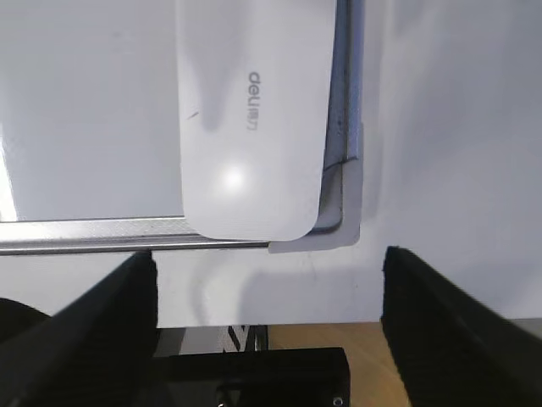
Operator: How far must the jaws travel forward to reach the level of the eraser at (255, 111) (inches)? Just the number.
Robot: 2.8
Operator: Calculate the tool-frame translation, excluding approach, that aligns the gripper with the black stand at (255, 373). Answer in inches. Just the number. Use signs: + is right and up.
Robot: [-0.3, -5.9]
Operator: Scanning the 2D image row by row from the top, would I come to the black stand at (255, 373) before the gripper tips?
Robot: no
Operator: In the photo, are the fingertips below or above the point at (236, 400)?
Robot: above
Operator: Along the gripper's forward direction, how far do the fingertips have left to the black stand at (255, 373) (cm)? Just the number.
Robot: 9.9
